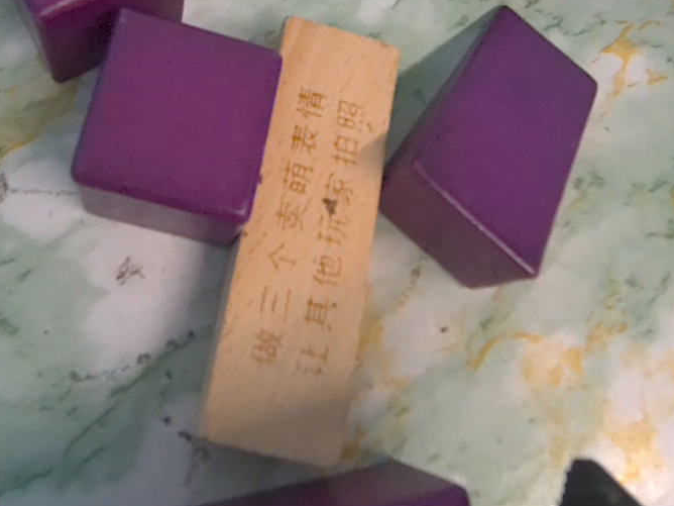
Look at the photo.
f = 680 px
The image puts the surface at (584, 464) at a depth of 4.1in.
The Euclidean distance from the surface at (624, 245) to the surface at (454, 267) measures 1.8in.
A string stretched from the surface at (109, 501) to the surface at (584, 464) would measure 3.1in.
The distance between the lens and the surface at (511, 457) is 5.9in.
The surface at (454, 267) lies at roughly 5.7in from the camera.
